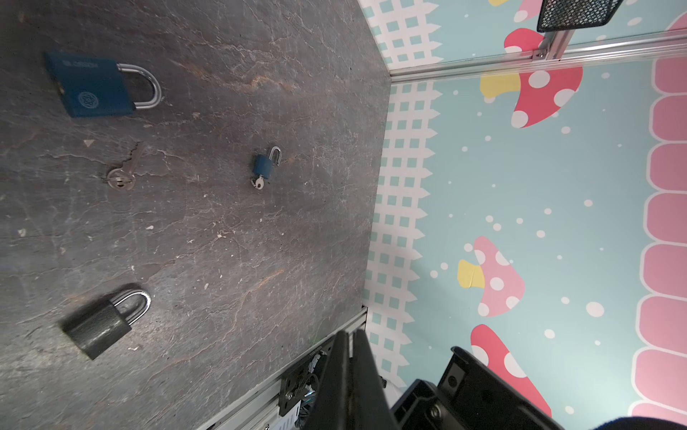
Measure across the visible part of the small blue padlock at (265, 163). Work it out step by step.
Actual size: about 6.7 cm
Edge pixels: (251, 183), (278, 146)
Size in pixels = sqrt((278 - 251)^2 + (183 - 146)^2) = 46 px
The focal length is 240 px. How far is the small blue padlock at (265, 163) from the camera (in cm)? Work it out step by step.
Distance from the camera = focal length * actual size / size in pixels = 240 * 6.7 / 46 = 35.0 cm
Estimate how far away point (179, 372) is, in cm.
25.9
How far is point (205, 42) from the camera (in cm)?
24.8
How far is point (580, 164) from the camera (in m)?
0.60
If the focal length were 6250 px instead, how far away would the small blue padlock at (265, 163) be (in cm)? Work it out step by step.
Distance from the camera = focal length * actual size / size in pixels = 6250 * 6.7 / 46 = 910.3 cm
